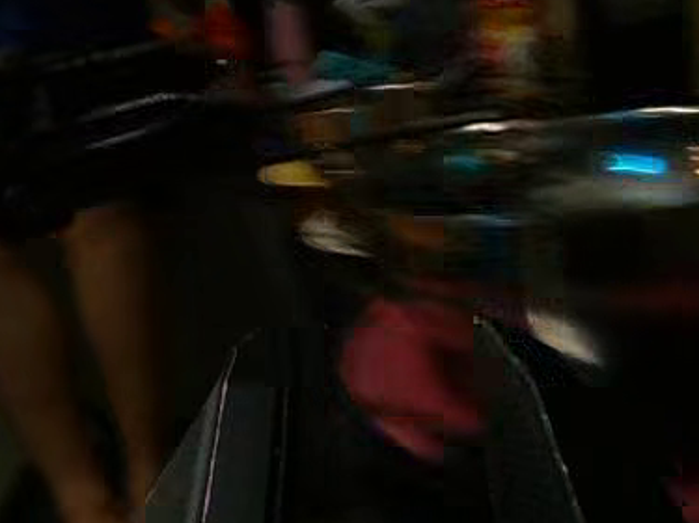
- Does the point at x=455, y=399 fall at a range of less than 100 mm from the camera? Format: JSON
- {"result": false}
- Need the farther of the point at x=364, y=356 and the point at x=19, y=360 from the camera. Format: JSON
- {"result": "point at x=19, y=360"}
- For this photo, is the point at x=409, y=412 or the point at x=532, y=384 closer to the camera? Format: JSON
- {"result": "point at x=532, y=384"}
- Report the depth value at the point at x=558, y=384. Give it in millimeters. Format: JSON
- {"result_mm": 88}
